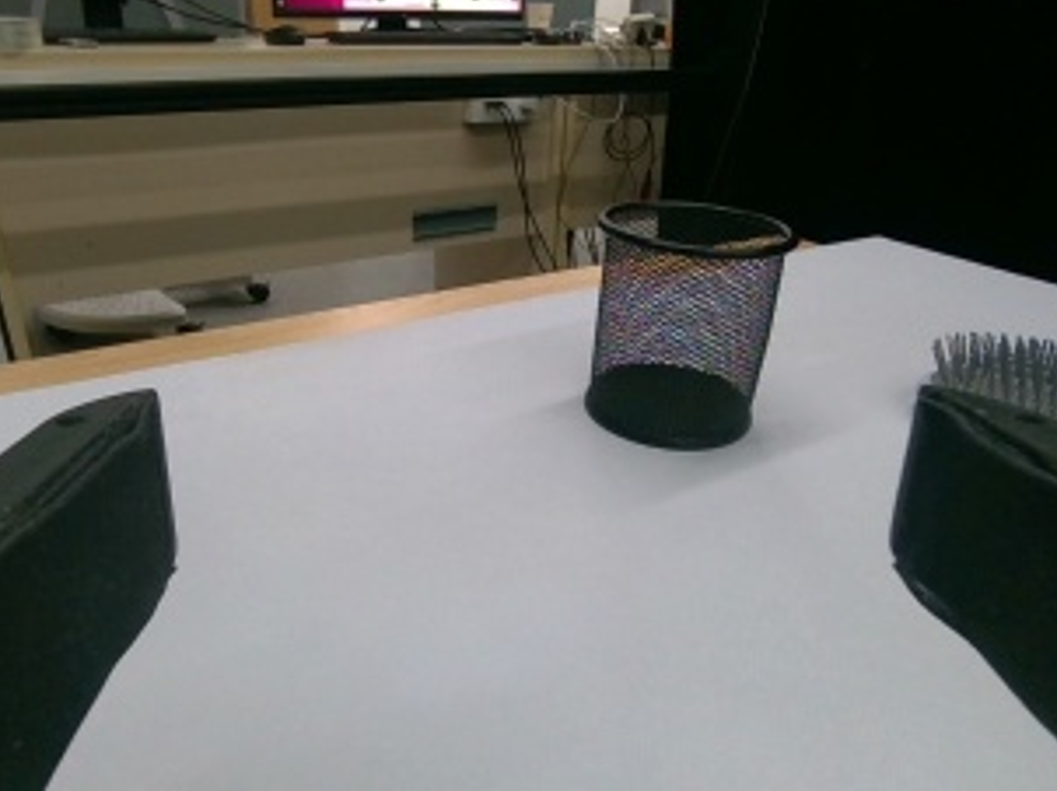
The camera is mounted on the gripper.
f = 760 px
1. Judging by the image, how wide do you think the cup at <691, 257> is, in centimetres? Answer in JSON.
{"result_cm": 7.5}
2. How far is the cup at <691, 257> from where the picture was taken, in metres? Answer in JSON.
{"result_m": 0.315}
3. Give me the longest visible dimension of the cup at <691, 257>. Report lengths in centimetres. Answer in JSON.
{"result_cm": 12.4}
